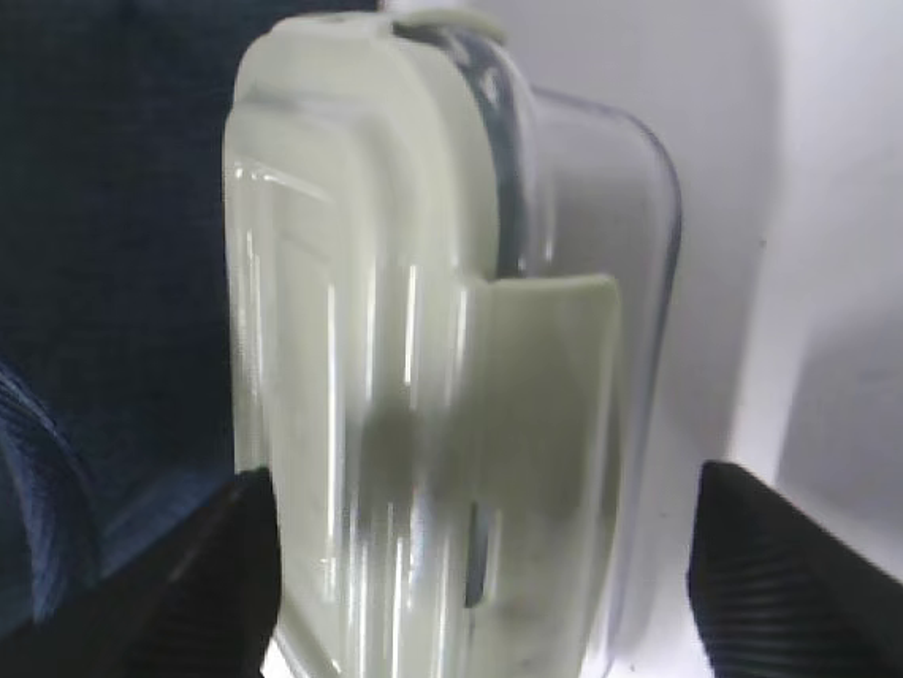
Figure out whether the box located at (x=409, y=396) lies left or right of the hand.
A) left B) right
Answer: A
Looking at the wrist camera feed, what's the up/down separation between the box located at (x=409, y=396) and the gripper's pointing line?
A) 0.02 meters down B) 0.02 meters up
Answer: B
From the camera, how far is the box located at (x=409, y=396)?
A) 0.07 meters B) 0.11 meters C) 0.18 meters D) 0.04 meters
Answer: B
